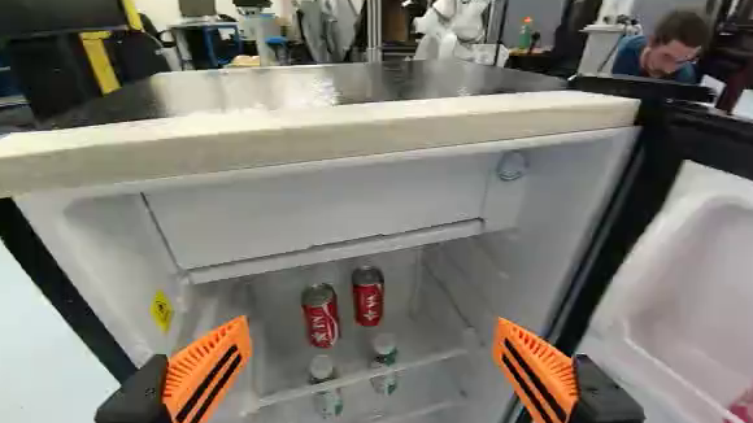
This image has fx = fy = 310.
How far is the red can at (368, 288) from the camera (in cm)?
56.8
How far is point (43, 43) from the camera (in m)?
2.85
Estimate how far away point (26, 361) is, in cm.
101.5
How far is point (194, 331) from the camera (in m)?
0.33
